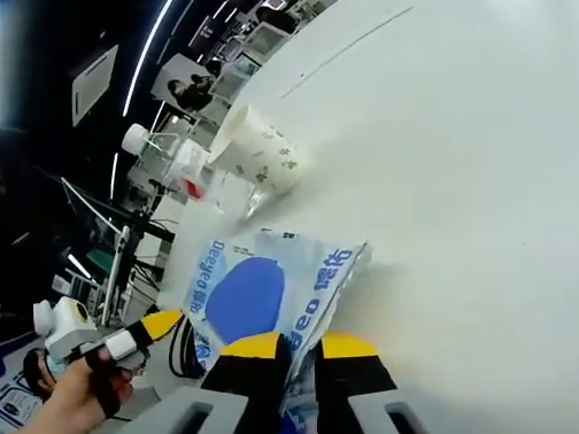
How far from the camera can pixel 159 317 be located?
22.1cm

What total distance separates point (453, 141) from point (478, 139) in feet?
0.06

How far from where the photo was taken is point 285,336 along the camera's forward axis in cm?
11.2

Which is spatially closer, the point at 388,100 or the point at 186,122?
the point at 388,100

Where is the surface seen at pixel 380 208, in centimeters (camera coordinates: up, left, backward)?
(0.6, -5.8, -14.7)

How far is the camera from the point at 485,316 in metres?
0.07

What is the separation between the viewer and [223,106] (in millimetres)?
3229

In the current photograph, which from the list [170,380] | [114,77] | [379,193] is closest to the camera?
[379,193]

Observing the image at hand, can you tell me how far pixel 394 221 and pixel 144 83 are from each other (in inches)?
224.95

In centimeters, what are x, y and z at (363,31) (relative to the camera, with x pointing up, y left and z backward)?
(30.1, -11.7, -29.3)

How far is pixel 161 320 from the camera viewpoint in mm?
220

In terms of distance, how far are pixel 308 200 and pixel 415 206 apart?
10.3 cm

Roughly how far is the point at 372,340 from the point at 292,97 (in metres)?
0.38

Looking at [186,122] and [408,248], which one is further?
[186,122]

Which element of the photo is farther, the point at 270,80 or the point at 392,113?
the point at 270,80

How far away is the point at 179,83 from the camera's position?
2.99m

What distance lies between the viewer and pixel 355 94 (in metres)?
0.23

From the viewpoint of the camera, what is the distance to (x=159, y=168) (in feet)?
0.75

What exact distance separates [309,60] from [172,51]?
543.0 centimetres

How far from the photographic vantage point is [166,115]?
4.41 metres

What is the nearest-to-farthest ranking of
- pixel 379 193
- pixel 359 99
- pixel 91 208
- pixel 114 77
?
pixel 379 193, pixel 359 99, pixel 91 208, pixel 114 77

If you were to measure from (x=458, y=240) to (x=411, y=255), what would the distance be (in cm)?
2.8

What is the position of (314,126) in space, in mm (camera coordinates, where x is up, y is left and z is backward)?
(105, -28, -267)
